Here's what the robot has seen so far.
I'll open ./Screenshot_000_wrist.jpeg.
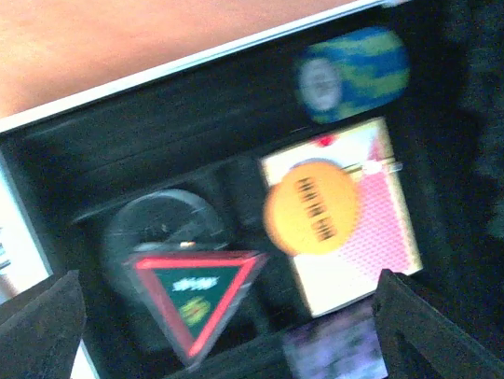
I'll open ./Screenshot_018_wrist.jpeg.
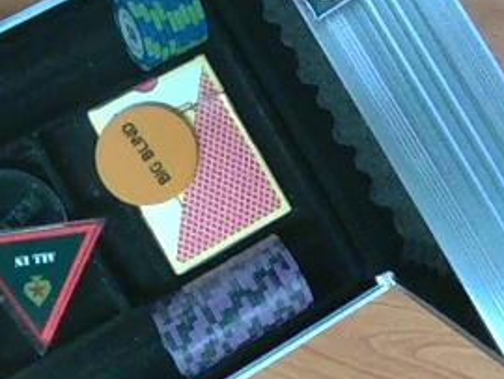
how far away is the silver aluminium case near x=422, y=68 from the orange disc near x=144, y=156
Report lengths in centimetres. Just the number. 22.1
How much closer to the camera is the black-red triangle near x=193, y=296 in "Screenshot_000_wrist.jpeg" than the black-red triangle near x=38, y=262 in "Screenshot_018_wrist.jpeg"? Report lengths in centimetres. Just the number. 15.8
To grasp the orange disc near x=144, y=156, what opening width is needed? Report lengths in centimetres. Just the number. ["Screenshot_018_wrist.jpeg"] 4.9
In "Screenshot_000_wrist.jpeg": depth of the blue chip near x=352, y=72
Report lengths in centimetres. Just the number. 17.2
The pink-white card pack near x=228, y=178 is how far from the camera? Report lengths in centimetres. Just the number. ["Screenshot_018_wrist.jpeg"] 36.1
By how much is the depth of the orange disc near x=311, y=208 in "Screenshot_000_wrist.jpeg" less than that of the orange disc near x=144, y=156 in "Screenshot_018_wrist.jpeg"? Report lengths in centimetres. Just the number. 16.6
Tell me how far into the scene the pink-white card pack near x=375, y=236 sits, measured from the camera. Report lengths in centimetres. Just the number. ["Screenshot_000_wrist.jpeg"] 19.9
